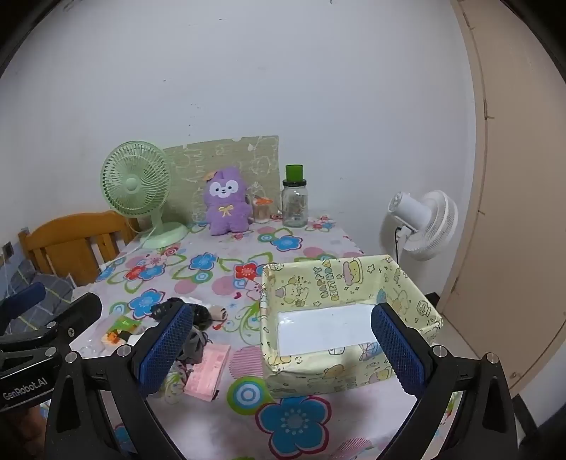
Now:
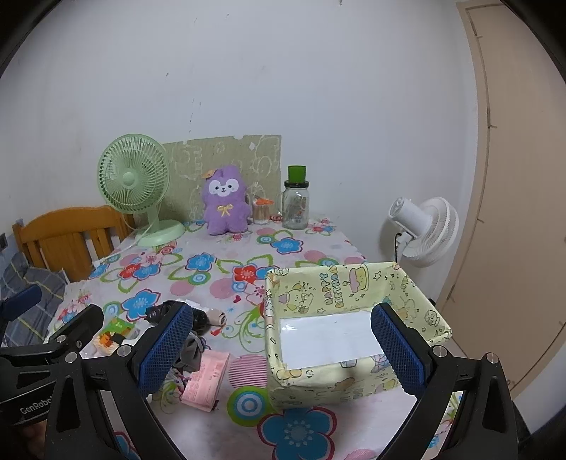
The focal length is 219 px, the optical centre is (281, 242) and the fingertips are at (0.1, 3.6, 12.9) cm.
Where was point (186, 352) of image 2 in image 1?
[189, 344]
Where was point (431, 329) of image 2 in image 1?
[422, 319]
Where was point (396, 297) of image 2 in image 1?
[390, 289]
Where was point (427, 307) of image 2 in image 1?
[419, 298]
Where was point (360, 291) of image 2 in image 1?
[355, 284]
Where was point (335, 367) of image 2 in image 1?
[324, 354]
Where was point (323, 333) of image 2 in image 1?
[319, 325]
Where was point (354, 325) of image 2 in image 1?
[350, 317]
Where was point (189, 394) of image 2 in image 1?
[191, 384]
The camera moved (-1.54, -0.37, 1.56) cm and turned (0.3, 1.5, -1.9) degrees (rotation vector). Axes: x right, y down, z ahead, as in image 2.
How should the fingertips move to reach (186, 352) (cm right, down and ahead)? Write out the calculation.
In image 1: (189, 344)
Lens distortion: too large to triangulate
Estimated depth: about 22.4 cm
Right of the camera: about -11.5 cm
Down from the camera: about 13.4 cm
From the fingertips = (right, down, depth) - fingertips = (-11.5, 13.4, 22.4) - (0.1, 3.6, 12.9) = (-11.6, 9.8, 9.5) cm
Between the fingers? no
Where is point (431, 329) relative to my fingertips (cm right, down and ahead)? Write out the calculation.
In image 1: (422, 319)
Lens distortion: too large to triangulate
Estimated depth: about 19.7 cm
Right of the camera: about 17.6 cm
Down from the camera: about 10.3 cm
From the fingertips = (right, down, depth) - fingertips = (17.6, 10.3, 19.7) - (0.1, 3.6, 12.9) = (17.5, 6.7, 6.8) cm
Between the fingers? no
